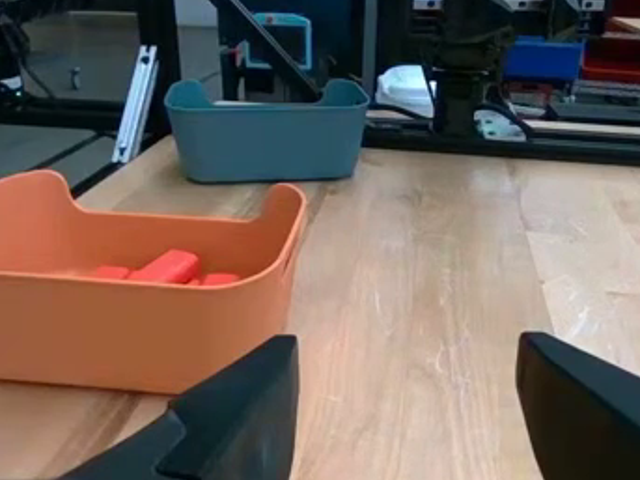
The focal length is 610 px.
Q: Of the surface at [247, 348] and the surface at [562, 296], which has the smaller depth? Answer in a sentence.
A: The surface at [247, 348] is closer to the camera.
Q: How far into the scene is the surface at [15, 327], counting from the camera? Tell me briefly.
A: Depth: 30.9 cm.
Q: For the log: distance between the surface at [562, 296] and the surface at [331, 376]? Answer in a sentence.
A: It's about 19.2 cm.
